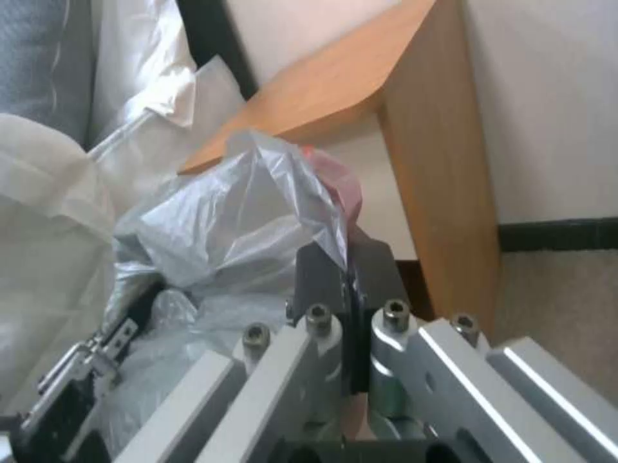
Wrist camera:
point <67, 170> z-depth (inches) = 17
point <577, 367> depth (from camera) (inches) = 19
point <497, 137> observed depth (inches) = 23
depth offset point <391, 65> relative to point <333, 327> (inches) = 9
distance point <67, 170> to point <188, 108> (inches) = 10
